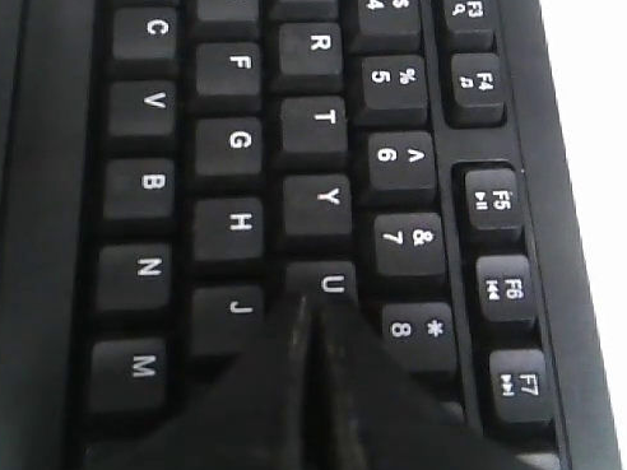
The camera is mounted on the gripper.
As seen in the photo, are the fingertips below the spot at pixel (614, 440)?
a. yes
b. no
b
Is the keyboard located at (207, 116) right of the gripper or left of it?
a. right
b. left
b
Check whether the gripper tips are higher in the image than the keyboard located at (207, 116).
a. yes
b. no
b
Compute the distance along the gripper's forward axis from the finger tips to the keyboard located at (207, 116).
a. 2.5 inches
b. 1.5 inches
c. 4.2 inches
b
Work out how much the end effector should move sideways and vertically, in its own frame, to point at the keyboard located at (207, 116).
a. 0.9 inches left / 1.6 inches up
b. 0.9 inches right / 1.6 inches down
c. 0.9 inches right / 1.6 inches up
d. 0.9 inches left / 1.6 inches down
a
